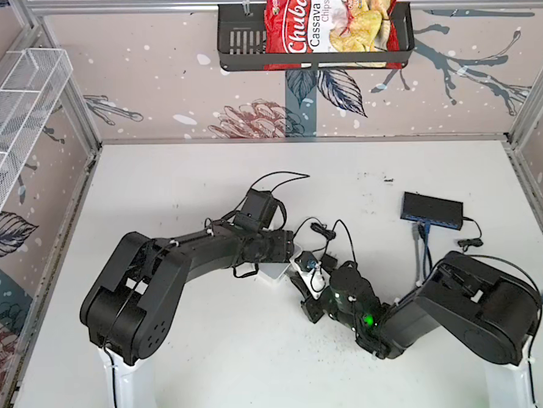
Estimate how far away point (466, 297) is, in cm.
59.3
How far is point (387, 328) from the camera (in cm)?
70.7
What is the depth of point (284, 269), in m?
0.956
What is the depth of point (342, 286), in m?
0.756
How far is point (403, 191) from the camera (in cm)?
110.6
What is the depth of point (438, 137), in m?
1.297
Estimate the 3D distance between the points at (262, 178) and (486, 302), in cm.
42.4
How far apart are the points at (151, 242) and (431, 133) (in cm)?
97.6
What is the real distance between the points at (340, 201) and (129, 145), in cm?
62.5
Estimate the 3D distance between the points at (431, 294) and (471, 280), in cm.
7.6
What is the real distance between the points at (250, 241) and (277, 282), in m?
0.249
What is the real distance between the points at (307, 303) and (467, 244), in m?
0.417
